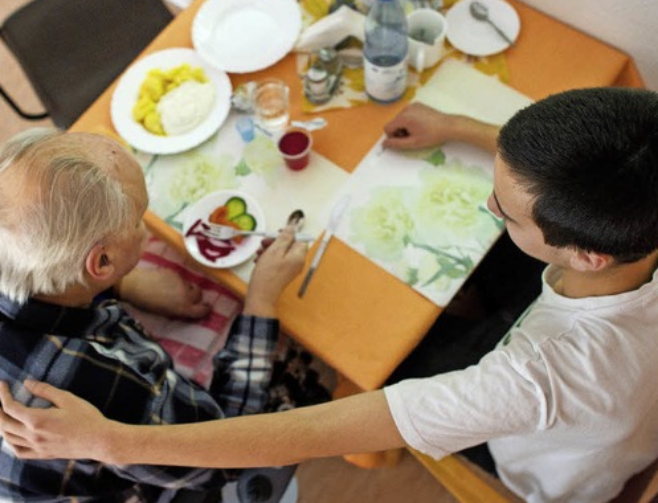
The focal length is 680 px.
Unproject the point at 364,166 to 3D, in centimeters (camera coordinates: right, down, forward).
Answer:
(8, -18, 144)

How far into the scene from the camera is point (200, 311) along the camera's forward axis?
151 cm

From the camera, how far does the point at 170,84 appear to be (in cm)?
157

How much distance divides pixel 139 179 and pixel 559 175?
0.73 m

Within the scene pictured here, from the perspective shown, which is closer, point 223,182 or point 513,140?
point 513,140

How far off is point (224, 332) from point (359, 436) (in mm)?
543

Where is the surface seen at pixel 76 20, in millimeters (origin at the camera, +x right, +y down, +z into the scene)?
(-781, -713, 2092)

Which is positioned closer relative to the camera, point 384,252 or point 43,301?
point 43,301

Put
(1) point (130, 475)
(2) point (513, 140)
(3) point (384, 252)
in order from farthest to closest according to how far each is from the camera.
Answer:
(3) point (384, 252) → (1) point (130, 475) → (2) point (513, 140)

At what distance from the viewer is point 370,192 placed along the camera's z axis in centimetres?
141

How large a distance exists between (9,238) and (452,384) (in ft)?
2.41

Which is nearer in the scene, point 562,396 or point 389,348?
point 562,396

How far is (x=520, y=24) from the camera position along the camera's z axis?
62.1 inches

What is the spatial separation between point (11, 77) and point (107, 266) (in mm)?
2003

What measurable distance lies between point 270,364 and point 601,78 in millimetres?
956

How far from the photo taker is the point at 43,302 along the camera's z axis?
3.63ft

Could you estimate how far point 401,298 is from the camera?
130cm

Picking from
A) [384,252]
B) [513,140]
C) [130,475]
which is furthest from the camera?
[384,252]

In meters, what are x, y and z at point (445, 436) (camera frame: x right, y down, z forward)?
(0.18, 0.28, 1.02)

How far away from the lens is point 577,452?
3.68 feet

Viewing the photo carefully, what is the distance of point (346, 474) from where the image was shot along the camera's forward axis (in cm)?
200

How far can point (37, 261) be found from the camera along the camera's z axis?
1070 millimetres

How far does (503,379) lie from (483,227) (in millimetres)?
423
